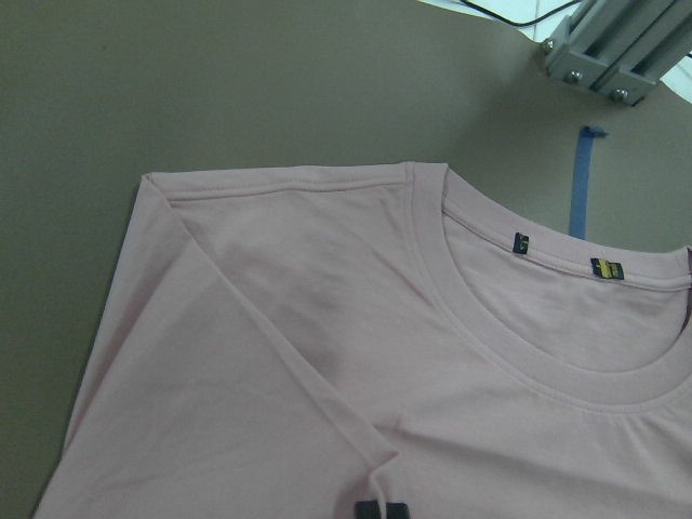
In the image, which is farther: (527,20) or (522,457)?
(527,20)

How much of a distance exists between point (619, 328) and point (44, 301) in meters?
0.280

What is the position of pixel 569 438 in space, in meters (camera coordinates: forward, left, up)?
(0.240, -0.106, -0.084)

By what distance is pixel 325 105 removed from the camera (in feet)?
0.926

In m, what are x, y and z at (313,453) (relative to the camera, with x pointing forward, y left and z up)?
(0.212, 0.014, -0.081)

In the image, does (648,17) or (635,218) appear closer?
(648,17)

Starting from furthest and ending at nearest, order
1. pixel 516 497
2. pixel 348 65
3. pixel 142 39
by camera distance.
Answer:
1. pixel 348 65
2. pixel 142 39
3. pixel 516 497

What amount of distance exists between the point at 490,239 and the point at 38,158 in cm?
22.8

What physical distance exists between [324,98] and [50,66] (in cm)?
14.2

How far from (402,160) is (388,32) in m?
0.092

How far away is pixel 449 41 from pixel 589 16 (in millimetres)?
81

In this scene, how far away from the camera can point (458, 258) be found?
26.3 cm

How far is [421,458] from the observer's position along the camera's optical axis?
221mm

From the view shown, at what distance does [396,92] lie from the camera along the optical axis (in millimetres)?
297

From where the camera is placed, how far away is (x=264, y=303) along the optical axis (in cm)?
23.3

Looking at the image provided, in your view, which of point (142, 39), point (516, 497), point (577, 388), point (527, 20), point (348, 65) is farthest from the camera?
point (527, 20)

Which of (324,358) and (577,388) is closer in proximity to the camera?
(324,358)

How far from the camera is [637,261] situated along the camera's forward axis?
28.8 centimetres

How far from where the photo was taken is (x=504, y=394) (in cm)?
24.1

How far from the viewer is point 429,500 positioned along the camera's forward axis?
21.6 centimetres

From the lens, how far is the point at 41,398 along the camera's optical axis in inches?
7.85

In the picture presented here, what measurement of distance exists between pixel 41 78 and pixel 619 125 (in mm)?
337

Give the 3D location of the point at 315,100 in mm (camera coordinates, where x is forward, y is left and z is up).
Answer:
(282, 18, 91)
